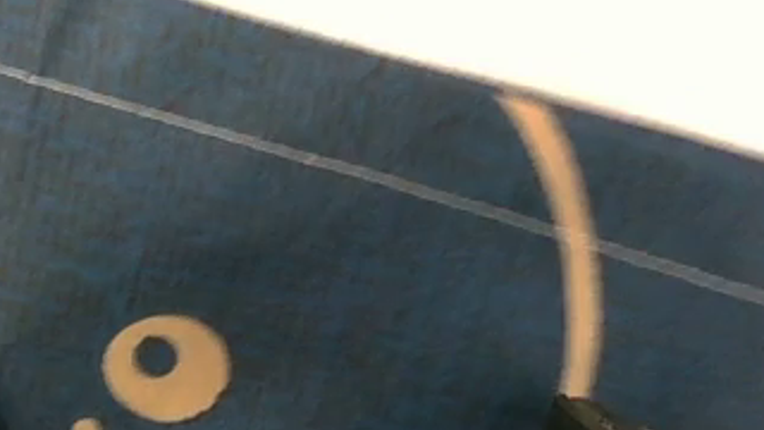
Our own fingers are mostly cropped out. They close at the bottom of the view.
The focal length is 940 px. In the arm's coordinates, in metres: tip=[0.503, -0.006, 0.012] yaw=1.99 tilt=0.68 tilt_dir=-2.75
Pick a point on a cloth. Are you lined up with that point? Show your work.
Cloth: at (290, 261)
Going straight down, the gripper lands at: (256, 411)
Gap right in the image ≈ 0.005 m
Gap up in the image ≈ 0.024 m
Image right, in the arm's axes = (cos(yaw), sin(yaw)) = (cos(1.99), sin(1.99)) = (-0.407, 0.913)
Image up, in the arm's axes = (-sin(yaw), cos(yaw)) = (-0.913, -0.407)
Move = gap right · image right + gap up · image up = 0.005 · (-0.407, 0.913) + 0.024 · (-0.913, -0.407) = (-0.024, -0.005) m
Target = tip + move = (0.503, -0.006) + (-0.024, -0.005) = (0.479, -0.011) m
Distance to move = √((-0.024)² + (-0.005)²) = 0.025 m
Lined up (within 0.02 m)? 0.025 ≥ 0.02, so no
